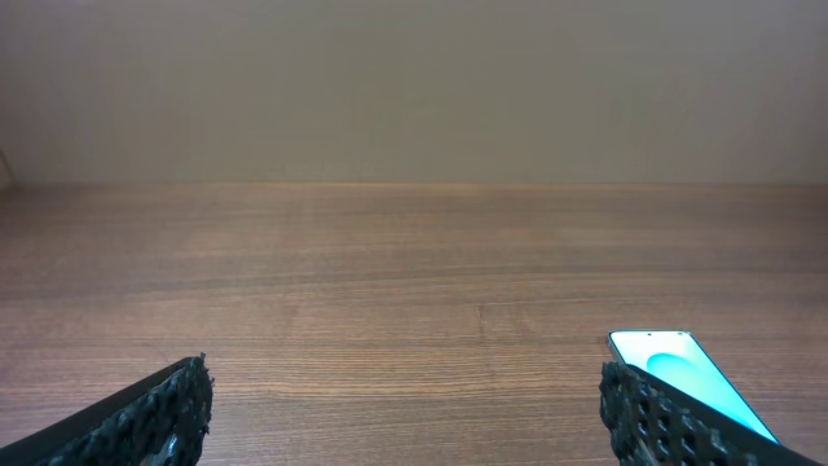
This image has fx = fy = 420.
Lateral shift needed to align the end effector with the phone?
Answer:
197 mm to the right
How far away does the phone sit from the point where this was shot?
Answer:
326 mm
